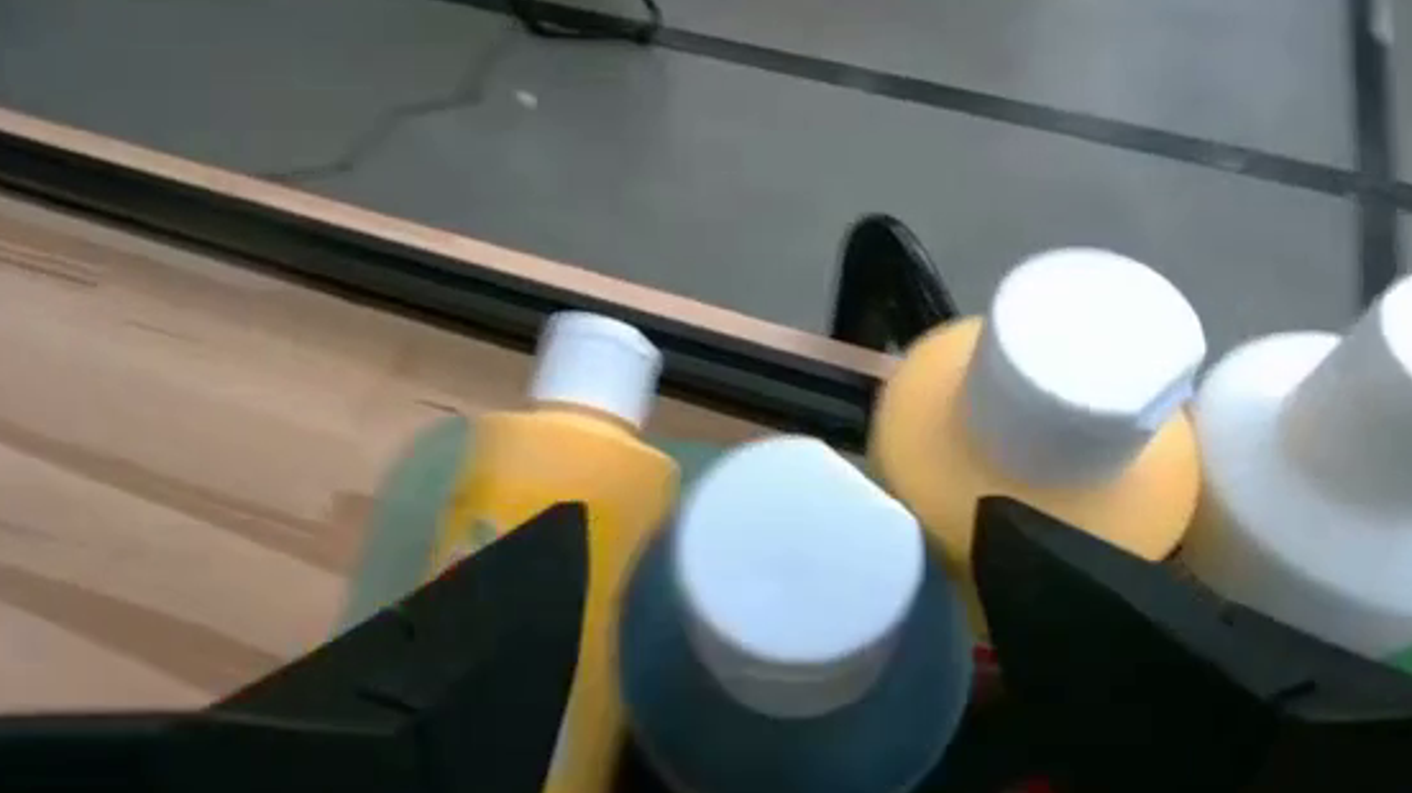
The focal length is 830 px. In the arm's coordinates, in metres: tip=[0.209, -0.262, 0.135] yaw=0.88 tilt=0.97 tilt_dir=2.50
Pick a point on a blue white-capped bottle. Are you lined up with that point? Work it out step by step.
Blue white-capped bottle: pixel (791, 617)
Spot straight below the gripper: (797, 526)
Gap right in the image ~ -0.002 m
Gap up in the image ~ -0.017 m
Image right, in the arm's axes = (cos(yaw), sin(yaw)) = (cos(0.88), sin(0.88)) = (0.637, 0.771)
Image up, in the arm's axes = (-sin(yaw), cos(yaw)) = (-0.771, 0.637)
Move = gap right * image right + gap up * image up = -0.002 * (0.637, 0.771) + (-0.017) * (-0.771, 0.637) = (0.012, -0.012) m
Goal = tip + move = (0.209, -0.262) + (0.012, -0.012) = (0.221, -0.274) m
Distance to move = sqrt(0.012**2 + (-0.012)**2) = 0.017 m
Lined up (within 0.02 m)? 0.017 < 0.02, so yes
